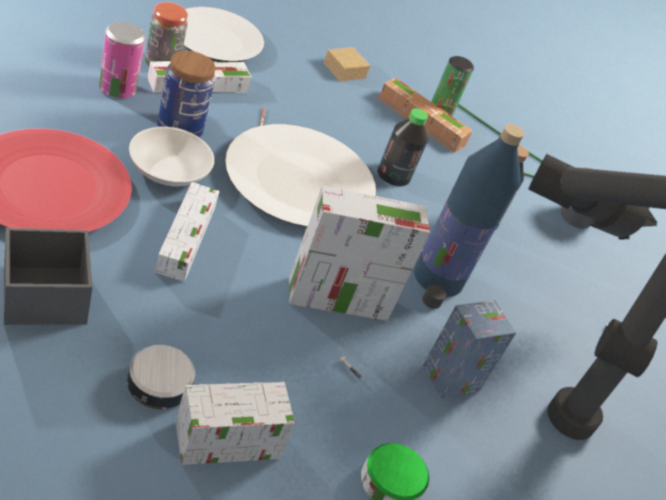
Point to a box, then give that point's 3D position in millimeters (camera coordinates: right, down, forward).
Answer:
(357,253), at (35, 5, 1302)

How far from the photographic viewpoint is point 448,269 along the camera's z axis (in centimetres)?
143.9

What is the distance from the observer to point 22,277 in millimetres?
1263

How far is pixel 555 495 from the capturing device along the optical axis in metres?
1.25

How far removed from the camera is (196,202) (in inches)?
55.79

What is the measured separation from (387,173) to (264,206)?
272 mm

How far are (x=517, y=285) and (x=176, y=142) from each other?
24.85 inches

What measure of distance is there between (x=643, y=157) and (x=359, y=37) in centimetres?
67.5

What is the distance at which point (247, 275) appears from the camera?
4.564 ft

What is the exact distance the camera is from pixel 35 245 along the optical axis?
125.1 centimetres

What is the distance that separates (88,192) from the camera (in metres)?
1.42

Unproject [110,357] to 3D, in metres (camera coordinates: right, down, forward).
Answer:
(-0.297, 0.144, 1.211)

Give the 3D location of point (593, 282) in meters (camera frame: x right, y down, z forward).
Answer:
(0.464, 0.057, 1.618)

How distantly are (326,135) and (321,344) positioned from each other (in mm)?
489

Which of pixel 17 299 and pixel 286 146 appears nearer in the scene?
pixel 17 299

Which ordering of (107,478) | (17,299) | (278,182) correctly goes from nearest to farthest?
(107,478) < (17,299) < (278,182)

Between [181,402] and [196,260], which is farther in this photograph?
[196,260]

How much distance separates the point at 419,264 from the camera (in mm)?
1480
